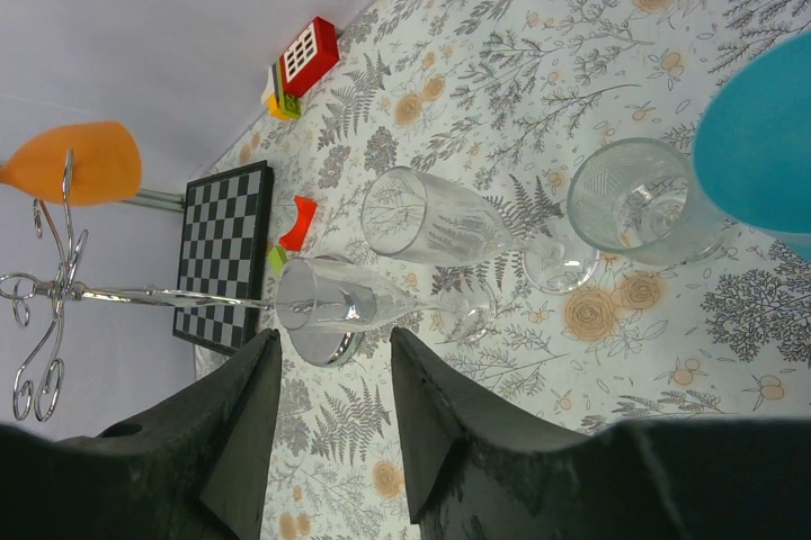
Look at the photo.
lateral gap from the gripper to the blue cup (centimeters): right: 17
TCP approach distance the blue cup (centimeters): 9
